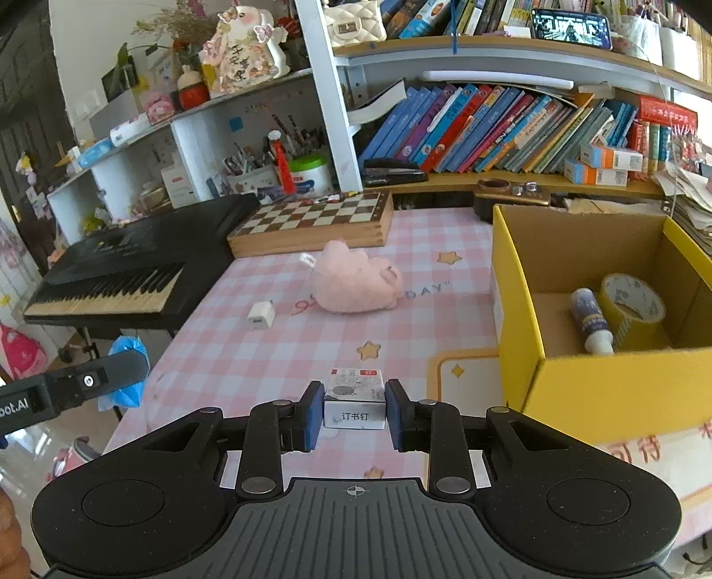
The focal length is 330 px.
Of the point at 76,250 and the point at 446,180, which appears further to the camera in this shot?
the point at 76,250

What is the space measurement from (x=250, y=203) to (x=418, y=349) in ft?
1.73

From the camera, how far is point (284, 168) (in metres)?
0.63

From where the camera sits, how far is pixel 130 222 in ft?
2.69

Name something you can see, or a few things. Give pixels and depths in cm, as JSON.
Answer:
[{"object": "small white staple box", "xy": [354, 399], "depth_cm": 12.0}, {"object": "yellow cardboard box", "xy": [516, 311], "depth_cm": 23.4}, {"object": "small white bottle", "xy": [590, 319], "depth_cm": 28.2}]

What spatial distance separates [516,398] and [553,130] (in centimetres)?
61.1

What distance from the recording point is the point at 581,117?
1.617ft

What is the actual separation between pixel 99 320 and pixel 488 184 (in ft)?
2.72

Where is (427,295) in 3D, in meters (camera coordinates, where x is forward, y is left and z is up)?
(0.414, -0.088, 0.017)

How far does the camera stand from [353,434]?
11.11 inches

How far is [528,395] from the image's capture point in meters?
0.18

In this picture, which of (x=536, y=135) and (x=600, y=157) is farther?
(x=536, y=135)

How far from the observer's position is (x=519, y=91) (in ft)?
1.64

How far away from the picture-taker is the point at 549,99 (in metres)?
0.49

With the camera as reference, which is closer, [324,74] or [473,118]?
[324,74]

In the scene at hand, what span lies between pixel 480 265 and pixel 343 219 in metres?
0.23

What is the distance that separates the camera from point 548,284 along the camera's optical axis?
0.36m

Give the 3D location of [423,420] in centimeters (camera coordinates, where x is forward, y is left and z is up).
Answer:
(9.6, -2.0, -3.4)
